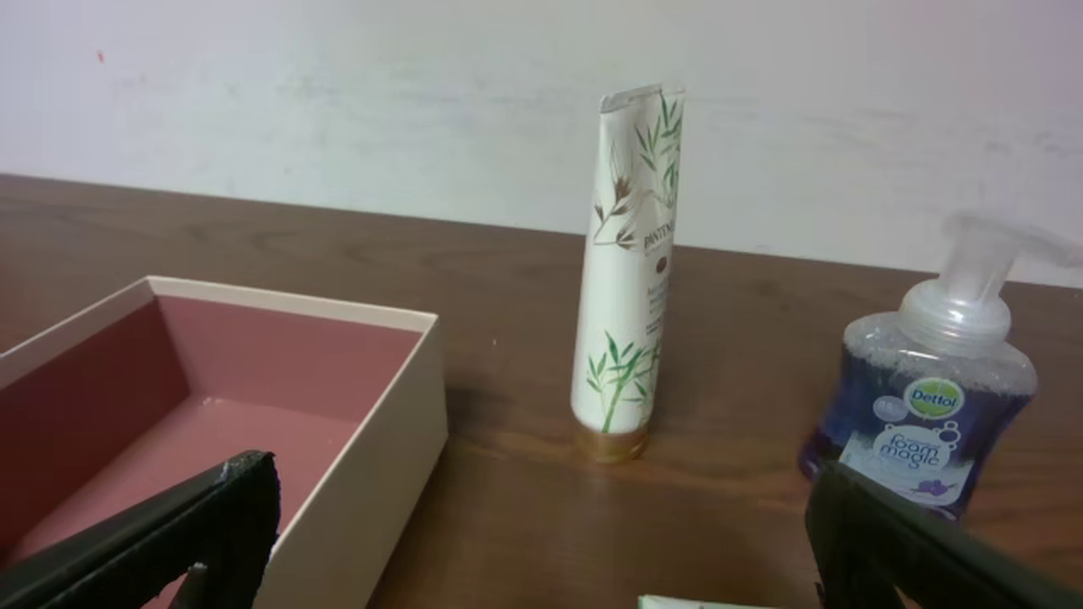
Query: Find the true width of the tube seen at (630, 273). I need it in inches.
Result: 1.9
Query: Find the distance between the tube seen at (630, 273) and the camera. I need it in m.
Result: 0.266
